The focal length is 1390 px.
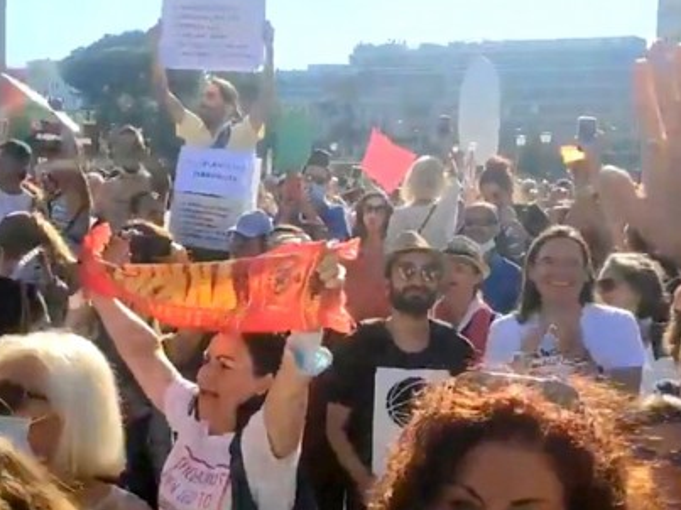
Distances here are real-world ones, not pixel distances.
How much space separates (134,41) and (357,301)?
88.2 ft

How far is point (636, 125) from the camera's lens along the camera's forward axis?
2.07 m

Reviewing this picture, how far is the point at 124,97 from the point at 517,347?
24.8 m

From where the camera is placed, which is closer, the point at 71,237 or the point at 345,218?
the point at 71,237

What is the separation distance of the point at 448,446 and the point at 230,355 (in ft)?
4.43

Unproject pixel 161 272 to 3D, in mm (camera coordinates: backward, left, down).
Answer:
(-3792, 489, 48)

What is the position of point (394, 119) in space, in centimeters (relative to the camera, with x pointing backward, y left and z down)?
(-6694, -257, -649)

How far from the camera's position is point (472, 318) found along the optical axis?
5.55 m

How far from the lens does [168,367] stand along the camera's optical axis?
403cm

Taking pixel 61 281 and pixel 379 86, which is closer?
pixel 61 281

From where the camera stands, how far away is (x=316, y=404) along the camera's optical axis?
4.41 meters

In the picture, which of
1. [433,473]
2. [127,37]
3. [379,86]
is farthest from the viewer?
[379,86]

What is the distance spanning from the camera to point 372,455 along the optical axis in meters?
4.29

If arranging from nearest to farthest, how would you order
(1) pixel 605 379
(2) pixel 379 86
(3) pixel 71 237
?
(1) pixel 605 379 < (3) pixel 71 237 < (2) pixel 379 86

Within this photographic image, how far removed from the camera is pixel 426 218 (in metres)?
7.25

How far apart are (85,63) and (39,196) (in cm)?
2144

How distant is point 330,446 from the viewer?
433 centimetres

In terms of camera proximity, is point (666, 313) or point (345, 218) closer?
point (666, 313)

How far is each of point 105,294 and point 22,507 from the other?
1.90 meters

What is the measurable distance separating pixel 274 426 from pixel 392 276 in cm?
150

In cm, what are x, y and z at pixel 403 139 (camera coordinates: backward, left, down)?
(-4081, -181, -337)

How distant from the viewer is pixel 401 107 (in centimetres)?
6647

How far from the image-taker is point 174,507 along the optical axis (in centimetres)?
340
